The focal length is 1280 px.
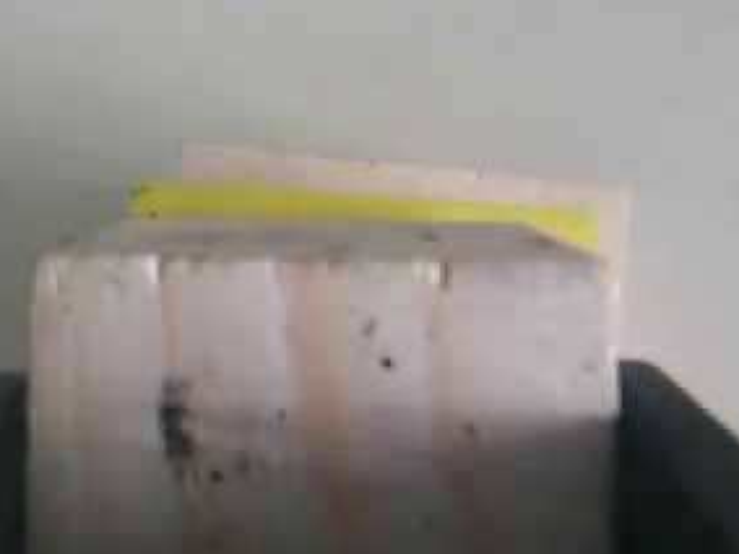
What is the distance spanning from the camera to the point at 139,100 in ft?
1.02

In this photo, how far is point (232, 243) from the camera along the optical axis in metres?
0.11

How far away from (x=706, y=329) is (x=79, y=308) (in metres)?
0.22

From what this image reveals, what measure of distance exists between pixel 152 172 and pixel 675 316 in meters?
0.13

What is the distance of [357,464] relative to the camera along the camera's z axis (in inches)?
3.99

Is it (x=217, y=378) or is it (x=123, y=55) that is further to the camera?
(x=123, y=55)

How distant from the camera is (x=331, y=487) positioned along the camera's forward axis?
101 mm

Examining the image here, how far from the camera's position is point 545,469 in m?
0.10

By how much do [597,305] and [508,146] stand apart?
0.668 feet

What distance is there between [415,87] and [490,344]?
21.0 cm

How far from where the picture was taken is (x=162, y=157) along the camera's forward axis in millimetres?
310

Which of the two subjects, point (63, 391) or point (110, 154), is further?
point (110, 154)

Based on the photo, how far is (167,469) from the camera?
10.2 centimetres

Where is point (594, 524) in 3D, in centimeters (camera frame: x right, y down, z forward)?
(1.8, 1.9, 10.6)

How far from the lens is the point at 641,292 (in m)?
0.30

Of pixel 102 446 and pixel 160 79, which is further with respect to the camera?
pixel 160 79

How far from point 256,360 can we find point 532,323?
2.2cm

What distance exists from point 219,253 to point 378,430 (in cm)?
1.9

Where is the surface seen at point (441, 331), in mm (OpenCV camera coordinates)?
(6, 4, 102)

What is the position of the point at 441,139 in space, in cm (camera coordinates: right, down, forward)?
(1.7, -3.3, 30.6)

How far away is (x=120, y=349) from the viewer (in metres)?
0.10
